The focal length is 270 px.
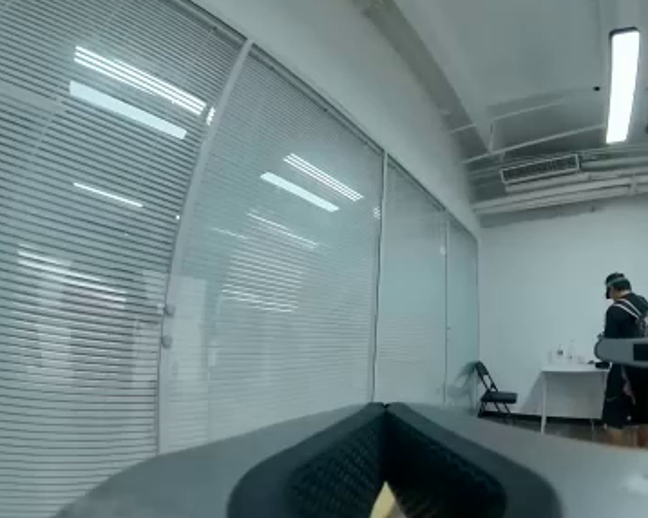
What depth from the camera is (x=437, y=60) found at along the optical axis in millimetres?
2052

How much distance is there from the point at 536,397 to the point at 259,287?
11.422 ft

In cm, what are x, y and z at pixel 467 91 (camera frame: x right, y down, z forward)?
(139.7, -172.7, 226.2)

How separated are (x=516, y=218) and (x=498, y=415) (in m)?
2.634

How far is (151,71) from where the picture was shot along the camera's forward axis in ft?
2.818

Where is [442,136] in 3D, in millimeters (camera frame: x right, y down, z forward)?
(1317, -1419, 2772)

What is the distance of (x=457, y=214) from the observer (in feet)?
9.248

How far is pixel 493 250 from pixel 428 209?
172.9 centimetres

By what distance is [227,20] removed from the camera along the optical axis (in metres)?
1.040

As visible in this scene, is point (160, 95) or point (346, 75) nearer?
point (160, 95)

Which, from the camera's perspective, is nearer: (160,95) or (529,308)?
(160,95)

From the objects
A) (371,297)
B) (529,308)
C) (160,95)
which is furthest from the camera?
(529,308)

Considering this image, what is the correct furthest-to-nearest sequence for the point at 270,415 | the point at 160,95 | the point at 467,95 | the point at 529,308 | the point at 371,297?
the point at 529,308, the point at 467,95, the point at 371,297, the point at 270,415, the point at 160,95

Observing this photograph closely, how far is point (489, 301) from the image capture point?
316.0cm

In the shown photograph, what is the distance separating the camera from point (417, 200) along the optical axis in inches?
85.19

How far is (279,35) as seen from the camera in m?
1.244

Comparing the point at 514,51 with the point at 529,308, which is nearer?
the point at 514,51

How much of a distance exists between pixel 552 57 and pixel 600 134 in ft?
4.575

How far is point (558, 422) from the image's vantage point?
2.143 meters

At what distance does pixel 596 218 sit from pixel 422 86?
2.733 m

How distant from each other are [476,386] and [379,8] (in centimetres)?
415.8

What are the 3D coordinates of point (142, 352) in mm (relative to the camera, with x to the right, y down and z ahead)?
(-586, 290, 794)

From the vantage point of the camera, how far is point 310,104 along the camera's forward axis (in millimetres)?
1424
